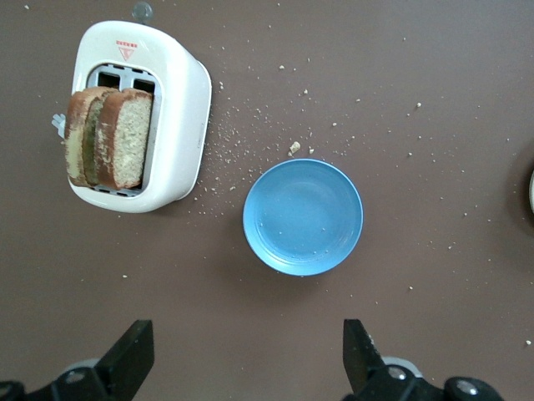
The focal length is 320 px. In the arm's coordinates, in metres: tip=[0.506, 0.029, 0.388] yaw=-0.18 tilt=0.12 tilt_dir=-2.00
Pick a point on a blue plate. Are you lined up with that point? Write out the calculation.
Blue plate: pixel (303, 213)
Spot straight below the gripper: (270, 195)
Offset right in the image ≈ 0.056 m
Offset up in the image ≈ -0.034 m
Image right, in the arm's axes = (cos(yaw), sin(yaw)) = (cos(-0.18), sin(-0.18)) = (0.984, -0.179)
Image up, in the arm's axes = (-sin(yaw), cos(yaw)) = (0.179, 0.984)
Move = offset right × image right + offset up × image up = 0.056 × (0.984, -0.179) + (-0.034) × (0.179, 0.984) = (0.049, -0.043) m
New position = tip + move = (0.506, 0.029) + (0.049, -0.043) = (0.555, -0.014) m
Distance to move = √(0.049² + (-0.043)²) = 0.065 m
Lined up (within 0.02 m)? 0.065 ≥ 0.02, so no
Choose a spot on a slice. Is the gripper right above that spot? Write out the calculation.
Slice: pixel (86, 104)
Spot straight below the gripper: (270, 195)
Offset right in the image ≈ -0.170 m
Offset up in the image ≈ 0.130 m
Image right, in the arm's axes = (cos(yaw), sin(yaw)) = (cos(-0.18), sin(-0.18)) = (0.984, -0.179)
Image up, in the arm's axes = (-sin(yaw), cos(yaw)) = (0.179, 0.984)
Move = offset right × image right + offset up × image up = -0.170 × (0.984, -0.179) + 0.130 × (0.179, 0.984) = (-0.144, 0.158) m
New position = tip + move = (0.506, 0.029) + (-0.144, 0.158) = (0.362, 0.187) m
Distance to move = √((-0.144)² + 0.158²) = 0.214 m
Lined up (within 0.02 m)? 0.214 ≥ 0.02, so no
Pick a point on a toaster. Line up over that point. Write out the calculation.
Toaster: pixel (123, 54)
Spot straight below the gripper: (270, 195)
Offset right in the image ≈ -0.157 m
Offset up in the image ≈ 0.189 m
Image right, in the arm's axes = (cos(yaw), sin(yaw)) = (cos(-0.18), sin(-0.18)) = (0.984, -0.179)
Image up, in the arm's axes = (-sin(yaw), cos(yaw)) = (0.179, 0.984)
Move = offset right × image right + offset up × image up = -0.157 × (0.984, -0.179) + 0.189 × (0.179, 0.984) = (-0.121, 0.214) m
New position = tip + move = (0.506, 0.029) + (-0.121, 0.214) = (0.385, 0.243) m
Distance to move = √((-0.121)² + 0.214²) = 0.246 m
Lined up already (within 0.02 m)? 0.246 ≥ 0.02, so no
